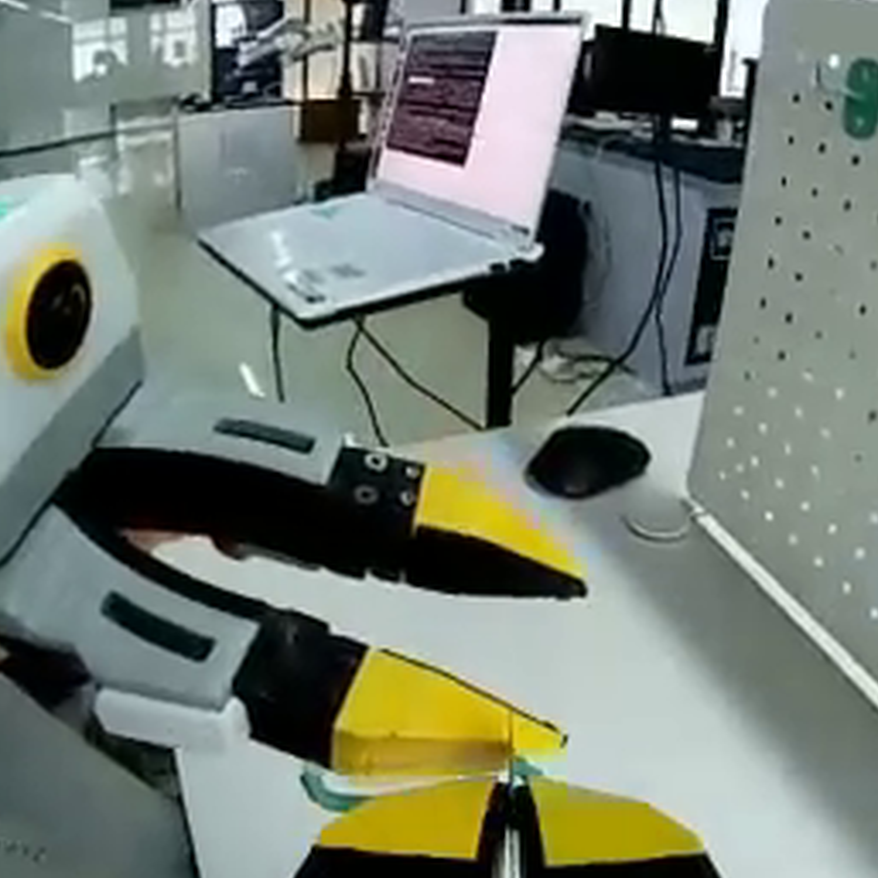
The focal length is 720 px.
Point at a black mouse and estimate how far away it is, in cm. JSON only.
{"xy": [582, 462], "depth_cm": 55.8}
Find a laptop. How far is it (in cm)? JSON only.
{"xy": [445, 213], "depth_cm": 78.2}
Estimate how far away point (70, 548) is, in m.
0.127
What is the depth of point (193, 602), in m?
0.127
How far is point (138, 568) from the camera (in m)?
0.130
